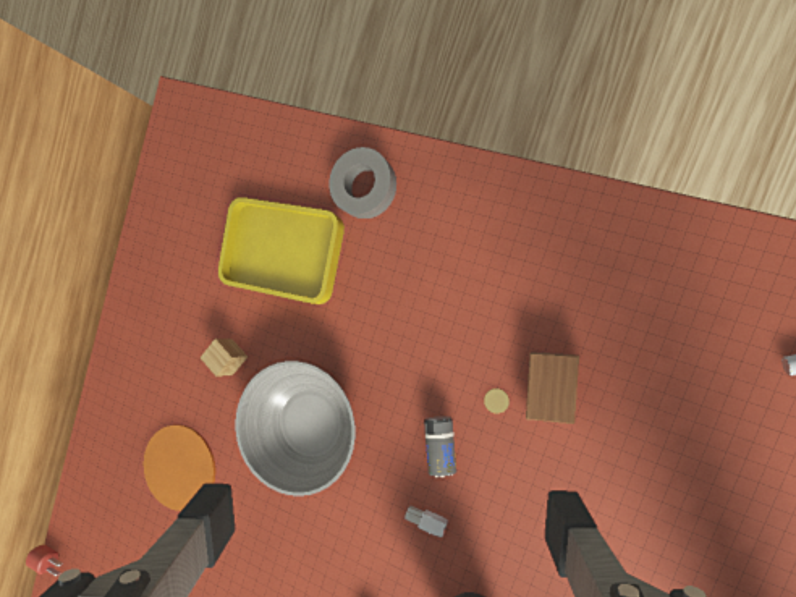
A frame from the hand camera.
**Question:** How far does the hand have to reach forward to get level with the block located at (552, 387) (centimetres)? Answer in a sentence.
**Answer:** The along-axis distance from the fingertips to the block located at (552, 387) works out to 24.3 cm.

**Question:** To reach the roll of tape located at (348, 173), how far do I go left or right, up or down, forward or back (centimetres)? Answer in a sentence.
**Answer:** Your fingertips get to the roll of tape if you move the hand 5.9 cm left, 13.8 cm up and 35.2 cm forward.

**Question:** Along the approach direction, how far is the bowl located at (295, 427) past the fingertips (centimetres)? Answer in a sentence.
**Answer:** Ignoring sideways offset, the bowl is ahead of the fingertips along the approach axis by 32.0 cm.

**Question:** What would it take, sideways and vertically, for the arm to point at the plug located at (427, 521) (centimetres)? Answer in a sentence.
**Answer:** Relative to where the gripper currently aims, the plug located at (427, 521) lies 1.9 cm right and 17.4 cm down.

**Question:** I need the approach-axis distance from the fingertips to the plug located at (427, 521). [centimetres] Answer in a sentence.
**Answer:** Projected onto the approach axis, the distance from the fingertips to the plug located at (427, 521) comes to 25.7 cm.

